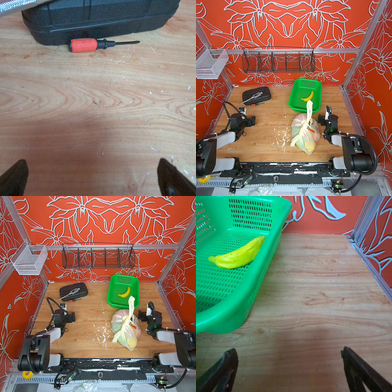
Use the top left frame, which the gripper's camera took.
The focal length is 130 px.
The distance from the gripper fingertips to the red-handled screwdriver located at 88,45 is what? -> approximately 0.155 metres
